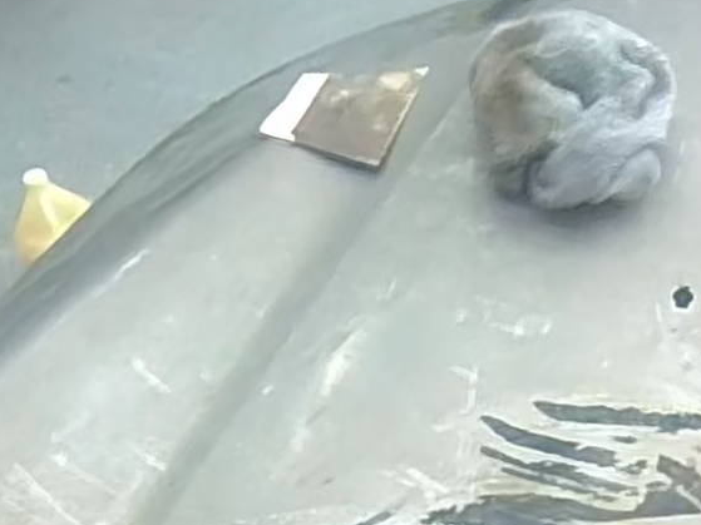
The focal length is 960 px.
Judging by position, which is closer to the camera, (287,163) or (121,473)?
(121,473)

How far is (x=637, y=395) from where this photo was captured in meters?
0.520

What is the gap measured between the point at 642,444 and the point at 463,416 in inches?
3.83

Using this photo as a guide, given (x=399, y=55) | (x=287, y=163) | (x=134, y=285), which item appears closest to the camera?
(x=134, y=285)

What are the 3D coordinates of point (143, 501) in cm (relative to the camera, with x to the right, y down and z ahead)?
(-11.4, 13.2, 52.7)

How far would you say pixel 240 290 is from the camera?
62.9 cm

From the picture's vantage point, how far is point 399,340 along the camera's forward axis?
579 mm

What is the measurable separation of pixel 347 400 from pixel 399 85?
317 millimetres

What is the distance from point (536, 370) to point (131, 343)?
251mm

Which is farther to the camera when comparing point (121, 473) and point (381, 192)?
point (381, 192)

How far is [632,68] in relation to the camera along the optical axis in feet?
2.040

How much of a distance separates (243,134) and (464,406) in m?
0.329

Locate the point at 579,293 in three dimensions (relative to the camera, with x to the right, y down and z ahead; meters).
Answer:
(0.141, 0.019, 0.582)

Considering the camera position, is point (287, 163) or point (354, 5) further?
point (354, 5)

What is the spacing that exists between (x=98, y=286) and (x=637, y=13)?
1.635 feet

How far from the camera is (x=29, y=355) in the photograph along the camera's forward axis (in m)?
0.603

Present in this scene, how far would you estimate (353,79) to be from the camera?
79.0 centimetres

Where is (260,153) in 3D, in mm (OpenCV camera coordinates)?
(-68, -82, 737)

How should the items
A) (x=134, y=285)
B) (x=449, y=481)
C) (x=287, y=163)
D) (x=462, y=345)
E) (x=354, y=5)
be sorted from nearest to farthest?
1. (x=449, y=481)
2. (x=462, y=345)
3. (x=134, y=285)
4. (x=287, y=163)
5. (x=354, y=5)

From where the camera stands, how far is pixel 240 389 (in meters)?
0.573

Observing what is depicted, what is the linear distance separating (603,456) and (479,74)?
0.310 meters

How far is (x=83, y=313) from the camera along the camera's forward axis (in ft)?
2.052

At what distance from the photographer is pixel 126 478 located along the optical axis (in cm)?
53.9
